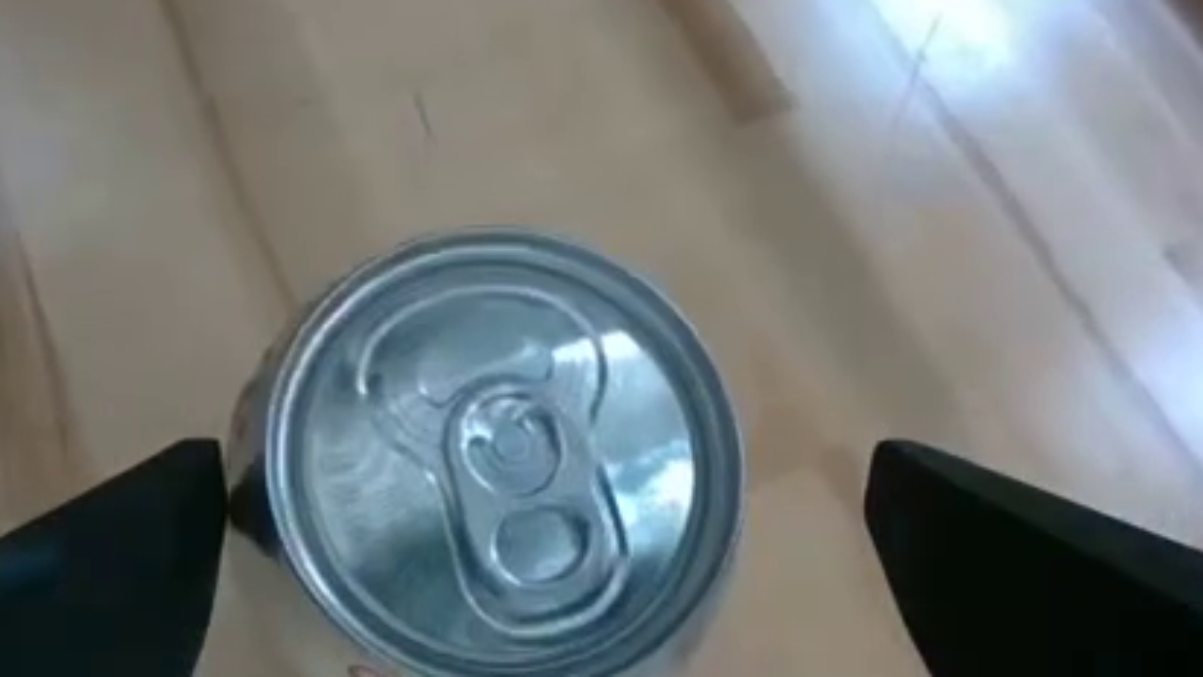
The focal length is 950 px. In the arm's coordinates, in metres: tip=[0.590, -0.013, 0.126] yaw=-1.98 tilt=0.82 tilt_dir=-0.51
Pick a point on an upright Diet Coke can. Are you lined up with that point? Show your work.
Upright Diet Coke can: at (494, 503)
Where the gripper would land if lowered vertically: (573, 488)
Gap right in the image ~ -0.010 m
Gap up in the image ~ -0.003 m
Image right, in the arm's axes = (cos(yaw), sin(yaw)) = (cos(-1.98), sin(-1.98)) = (-0.398, -0.917)
Image up, in the arm's axes = (-sin(yaw), cos(yaw)) = (0.917, -0.398)
Move = gap right * image right + gap up * image up = -0.010 * (-0.398, -0.917) + (-0.003) * (0.917, -0.398) = (0.001, 0.010) m
Target = tip + move = (0.590, -0.013) + (0.001, 0.010) = (0.591, -0.003) m
Distance to move = sqrt(0.001**2 + 0.010**2) = 0.010 m
Lined up (within 0.02 m)? 0.010 < 0.02, so yes
